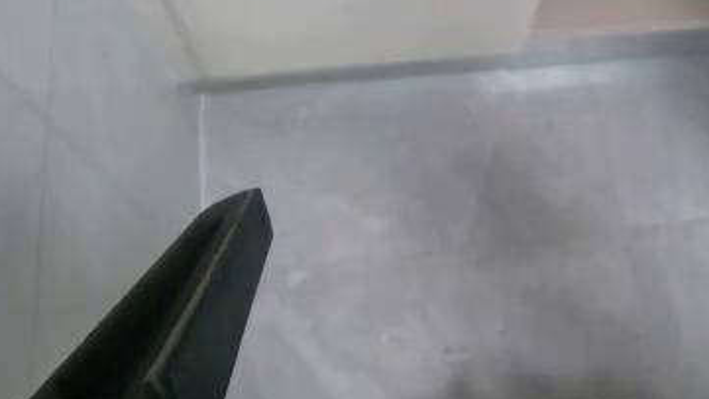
What's the camera depth reading for pixel (442,32)? Tell me briefly.
The depth at pixel (442,32) is 75.5 centimeters.
What depth does the camera see pixel (421,386) at? Tell me briefly.
The depth of pixel (421,386) is 74.8 centimeters.
which one is more distant pixel (397,124) or pixel (160,38)
Answer in a sentence.
Comparing pixel (397,124) with pixel (160,38), the object at greater depth is pixel (397,124).
distance from pixel (545,205) to pixel (491,270)? Tell me briefly.
The Euclidean distance from pixel (545,205) to pixel (491,270) measures 11.8 centimeters.
How far is pixel (491,270) from me, looking through this camera? Tell me briefly.
The depth at pixel (491,270) is 80.1 centimeters.
Are the camera and pixel (633,156) separated by more than 60 centimeters? Return a boolean.
True
Could you estimate how far pixel (545,205) is from the camera? Tell me briefly.
The camera sees pixel (545,205) at a depth of 83.3 centimeters.
